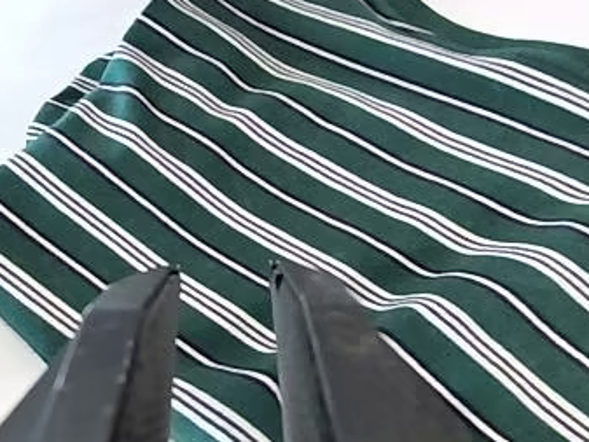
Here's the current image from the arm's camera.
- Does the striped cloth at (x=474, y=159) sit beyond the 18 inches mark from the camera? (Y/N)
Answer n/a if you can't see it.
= N
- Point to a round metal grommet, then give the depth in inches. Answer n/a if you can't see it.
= n/a
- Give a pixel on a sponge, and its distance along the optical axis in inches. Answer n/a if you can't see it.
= n/a
